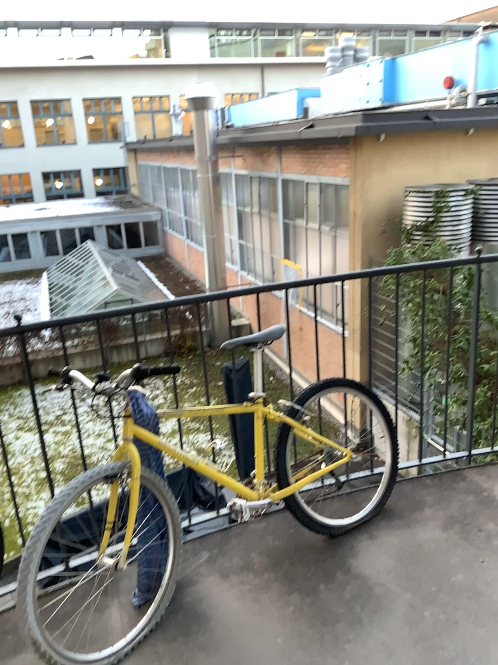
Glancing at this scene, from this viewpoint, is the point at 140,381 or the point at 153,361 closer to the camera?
the point at 140,381

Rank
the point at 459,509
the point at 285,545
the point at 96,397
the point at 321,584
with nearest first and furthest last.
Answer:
1. the point at 96,397
2. the point at 321,584
3. the point at 285,545
4. the point at 459,509

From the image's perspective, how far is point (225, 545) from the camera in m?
2.25

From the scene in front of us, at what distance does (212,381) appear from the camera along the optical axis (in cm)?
210

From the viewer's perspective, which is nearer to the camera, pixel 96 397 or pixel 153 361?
pixel 96 397

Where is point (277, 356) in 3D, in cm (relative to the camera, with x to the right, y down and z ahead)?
(12, 13, 231)

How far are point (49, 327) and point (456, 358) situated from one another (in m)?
1.77

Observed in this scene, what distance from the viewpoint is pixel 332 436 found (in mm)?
2369

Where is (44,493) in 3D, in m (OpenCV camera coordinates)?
(-0.70, 0.58, 1.90)

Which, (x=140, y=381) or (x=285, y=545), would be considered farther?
(x=285, y=545)

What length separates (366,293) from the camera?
2.36m

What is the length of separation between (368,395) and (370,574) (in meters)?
0.73

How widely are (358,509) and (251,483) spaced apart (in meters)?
0.59

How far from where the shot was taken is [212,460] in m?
2.09

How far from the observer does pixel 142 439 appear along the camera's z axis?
1.90m

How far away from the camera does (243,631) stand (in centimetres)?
185

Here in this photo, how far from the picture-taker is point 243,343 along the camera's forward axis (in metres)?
2.17

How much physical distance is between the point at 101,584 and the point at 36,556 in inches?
12.0

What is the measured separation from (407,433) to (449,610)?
2.93 feet

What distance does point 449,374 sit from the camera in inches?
101

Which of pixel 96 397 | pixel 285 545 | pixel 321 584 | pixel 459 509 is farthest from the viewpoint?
pixel 459 509

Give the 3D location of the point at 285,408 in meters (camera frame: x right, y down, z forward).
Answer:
(0.16, 0.34, 2.30)

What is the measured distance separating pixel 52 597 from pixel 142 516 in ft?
1.18
